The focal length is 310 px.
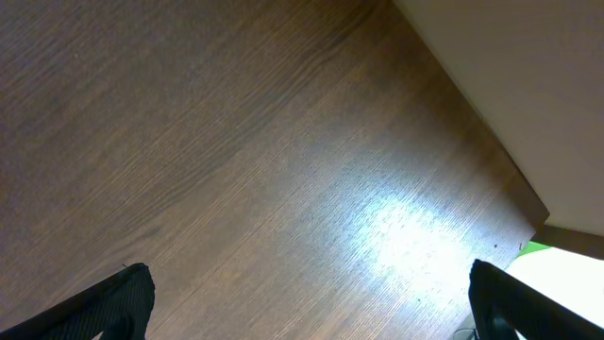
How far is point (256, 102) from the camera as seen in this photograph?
13.34 inches

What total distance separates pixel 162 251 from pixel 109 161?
10.8cm

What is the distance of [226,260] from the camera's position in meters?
0.342

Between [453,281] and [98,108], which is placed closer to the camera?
[98,108]

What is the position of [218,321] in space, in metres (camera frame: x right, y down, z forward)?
(-0.091, 0.172, 0.344)

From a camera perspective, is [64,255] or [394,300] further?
[394,300]

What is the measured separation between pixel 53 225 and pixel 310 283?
27.7 centimetres

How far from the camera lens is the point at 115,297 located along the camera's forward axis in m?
0.075

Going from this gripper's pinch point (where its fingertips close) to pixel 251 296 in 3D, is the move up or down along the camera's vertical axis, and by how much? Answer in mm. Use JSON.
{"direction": "down", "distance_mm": 111}

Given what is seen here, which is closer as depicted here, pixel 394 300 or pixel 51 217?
pixel 51 217

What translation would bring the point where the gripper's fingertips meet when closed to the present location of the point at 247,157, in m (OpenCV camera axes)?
(-0.057, -0.048, 0.246)

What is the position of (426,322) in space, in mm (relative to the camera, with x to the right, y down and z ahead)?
(171, 207, 409)

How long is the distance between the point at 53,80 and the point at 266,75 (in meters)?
0.207

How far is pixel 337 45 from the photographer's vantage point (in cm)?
35.7

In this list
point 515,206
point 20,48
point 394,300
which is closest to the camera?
point 20,48

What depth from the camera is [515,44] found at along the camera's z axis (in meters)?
0.297

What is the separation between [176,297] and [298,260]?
14.0 centimetres

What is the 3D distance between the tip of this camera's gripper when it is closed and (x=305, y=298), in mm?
298

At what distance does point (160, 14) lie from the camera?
311 millimetres

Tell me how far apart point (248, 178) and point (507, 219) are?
14.48 inches

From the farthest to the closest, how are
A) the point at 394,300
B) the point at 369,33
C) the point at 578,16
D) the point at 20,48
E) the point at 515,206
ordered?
the point at 515,206
the point at 394,300
the point at 369,33
the point at 20,48
the point at 578,16

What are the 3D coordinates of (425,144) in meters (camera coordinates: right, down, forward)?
(0.162, -0.031, 0.393)

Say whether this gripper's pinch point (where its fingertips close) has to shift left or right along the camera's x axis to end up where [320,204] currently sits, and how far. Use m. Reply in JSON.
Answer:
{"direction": "right", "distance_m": 0.025}

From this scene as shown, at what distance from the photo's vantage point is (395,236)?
391mm

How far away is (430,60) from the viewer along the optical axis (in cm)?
38.8

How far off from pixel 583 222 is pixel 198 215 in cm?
48.5

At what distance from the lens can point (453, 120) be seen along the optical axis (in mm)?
401
